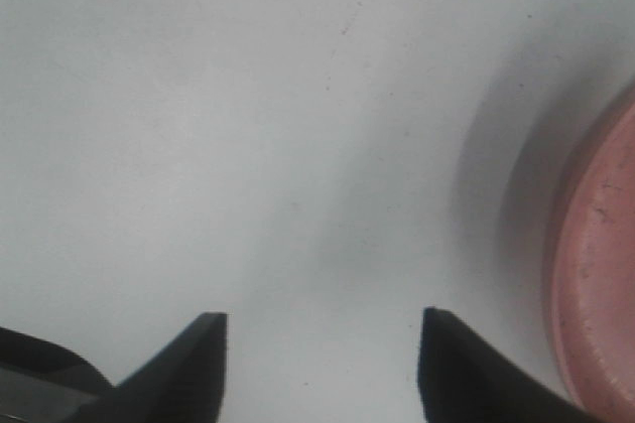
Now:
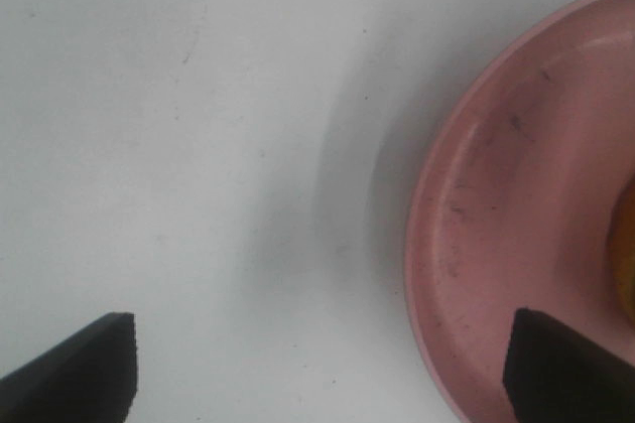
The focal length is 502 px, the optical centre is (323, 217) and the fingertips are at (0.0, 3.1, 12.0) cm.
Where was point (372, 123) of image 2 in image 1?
[523, 111]
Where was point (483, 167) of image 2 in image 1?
[632, 169]
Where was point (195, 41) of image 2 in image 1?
[356, 12]
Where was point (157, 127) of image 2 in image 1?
[308, 96]
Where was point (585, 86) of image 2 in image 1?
out of view
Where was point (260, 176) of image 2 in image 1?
[402, 155]
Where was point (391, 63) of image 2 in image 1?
[552, 52]
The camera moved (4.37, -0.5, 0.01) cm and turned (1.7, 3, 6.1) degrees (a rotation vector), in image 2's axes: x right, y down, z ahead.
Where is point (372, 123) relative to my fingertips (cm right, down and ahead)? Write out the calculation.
Same point in image 1: (523, 111)
Lens distortion: small
Without the rotation = (523, 111) rotated by (-1.7, -3, -6.1) degrees = (481, 110)
Parallax in x = 481 − 372 = 109 px
Pixels from centre = 481 − 323 = 158 px
Depth = (focal length × move right − pixels from centre × move ahead) / parallax = (502 × 4.37 − 158 × 0.01) / 109 = (2193.74 − 1.58) / 109 = 2192.16 / 109 = 20.1 cm
Right of the camera = (x − centre x) × depth / focal length = (372 − 323) × 20.1 / 502 = 2.0 cm
Down from the camera = (y − centre y) × depth / focal length = (123 − 217) × 20.1 / 502 = -3.8 cm
From the fingertips = (right, down, depth) − fingertips = (2.0, -3.8, 20.1) − (0.0, 3.1, 12.0) = (2.0, -6.9, 8.1) cm
Between the fingers? no
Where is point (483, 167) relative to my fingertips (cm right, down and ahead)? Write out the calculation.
Same point in image 1: (632, 169)
Lens distortion: small
Without the rotation = (632, 169) rotated by (-1.7, -3, -6.1) degrees = (590, 155)
Parallax in x = 590 − 483 = 107 px
Pixels from centre = 590 − 323 = 267 px
Depth = (focal length × move right − pixels from centre × move ahead) / parallax = (502 × 4.37 − 267 × 0.01) / 107 = (2193.74 − 2.67) / 107 = 2191.07 / 107 = 20.5 cm
Right of the camera = (x − centre x) × depth / focal length = (483 − 323) × 20.5 / 502 = 6.5 cm
Down from the camera = (y − centre y) × depth / focal length = (167 − 217) × 20.5 / 502 = -2.0 cm
From the fingertips = (right, down, depth) − fingertips = (6.5, -2.0, 20.5) − (0.0, 3.1, 12.0) = (6.5, -5.1, 8.5) cm
Between the fingers? no
